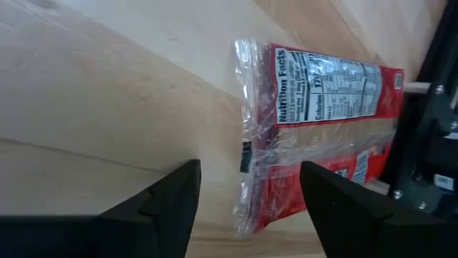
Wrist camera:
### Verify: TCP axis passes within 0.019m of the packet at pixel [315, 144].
no

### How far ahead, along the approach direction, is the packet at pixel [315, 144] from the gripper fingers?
3.7cm

